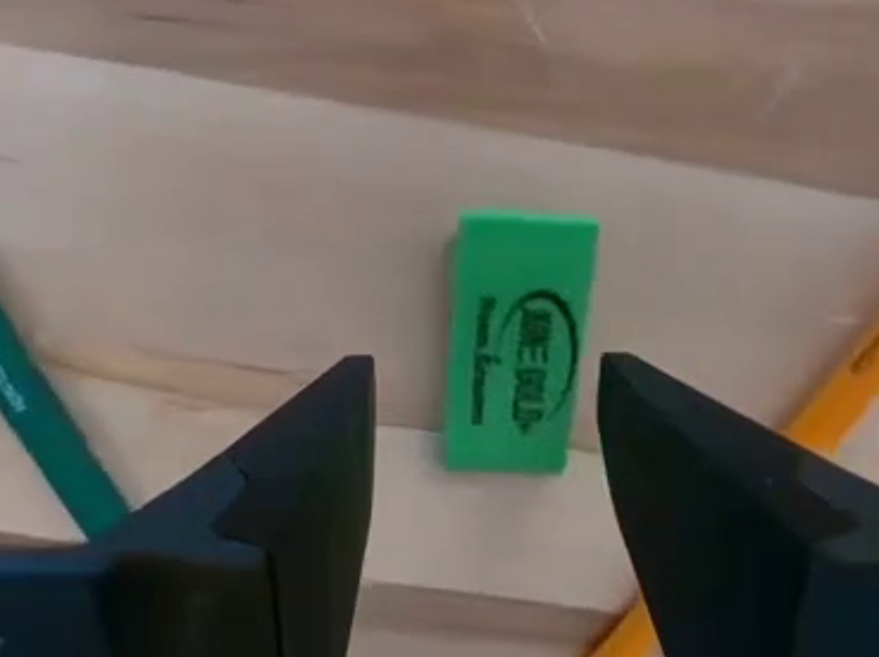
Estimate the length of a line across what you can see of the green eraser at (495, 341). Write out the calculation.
True size ≈ 2.1 cm
Endpoints: (446, 339), (584, 347)
Apparent size = √((584 - 446)² + (347 - 339)²) = 138 px
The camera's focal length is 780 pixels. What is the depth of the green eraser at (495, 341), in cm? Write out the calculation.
Distance from the camera = focal length · true size / apparent size = 780 · 2.1 / 138 = 11.9 cm
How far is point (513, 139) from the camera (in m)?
0.109
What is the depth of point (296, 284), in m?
0.118
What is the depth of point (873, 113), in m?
0.108
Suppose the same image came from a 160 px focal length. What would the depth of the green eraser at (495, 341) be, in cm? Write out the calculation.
Distance from the camera = focal length · true size / apparent size = 160 · 2.1 / 138 = 2.4 cm
